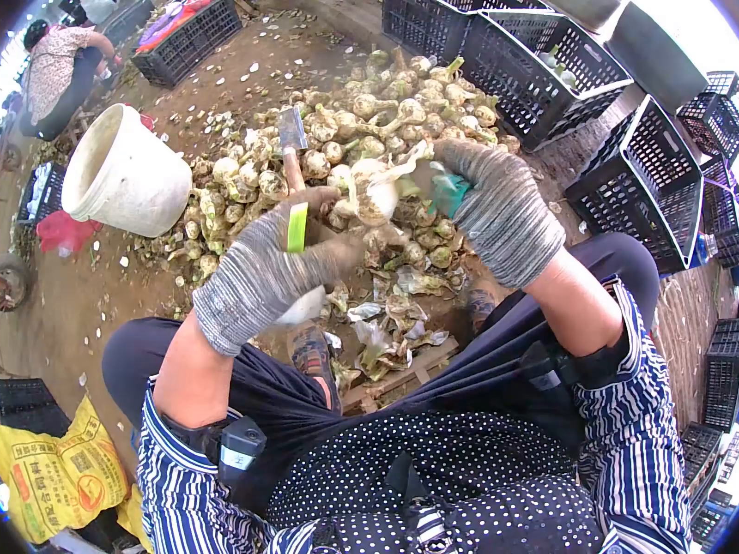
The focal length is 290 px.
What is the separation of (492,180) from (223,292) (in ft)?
0.617

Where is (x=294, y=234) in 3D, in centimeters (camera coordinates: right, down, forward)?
(-5.0, -2.9, 18.4)

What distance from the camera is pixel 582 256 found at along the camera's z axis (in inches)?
9.95

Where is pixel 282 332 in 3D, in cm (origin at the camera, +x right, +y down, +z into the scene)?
(-19.9, 12.8, 62.3)

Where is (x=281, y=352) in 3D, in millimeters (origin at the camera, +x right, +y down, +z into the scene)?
(-207, 177, 626)

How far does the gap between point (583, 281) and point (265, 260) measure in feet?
0.727

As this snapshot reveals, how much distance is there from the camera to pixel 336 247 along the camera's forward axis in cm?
18.8

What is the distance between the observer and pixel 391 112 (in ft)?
1.652

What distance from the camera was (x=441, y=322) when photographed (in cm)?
63.8

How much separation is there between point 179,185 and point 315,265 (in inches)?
26.06

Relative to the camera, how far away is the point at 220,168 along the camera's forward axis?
1.656ft

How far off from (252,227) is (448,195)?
0.452 ft

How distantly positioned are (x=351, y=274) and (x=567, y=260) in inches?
20.15

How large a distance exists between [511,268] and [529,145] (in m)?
0.567

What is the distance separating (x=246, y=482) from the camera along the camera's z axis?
247 millimetres

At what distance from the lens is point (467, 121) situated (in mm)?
475

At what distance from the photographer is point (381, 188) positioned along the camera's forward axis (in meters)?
0.198

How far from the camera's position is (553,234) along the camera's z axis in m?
0.153
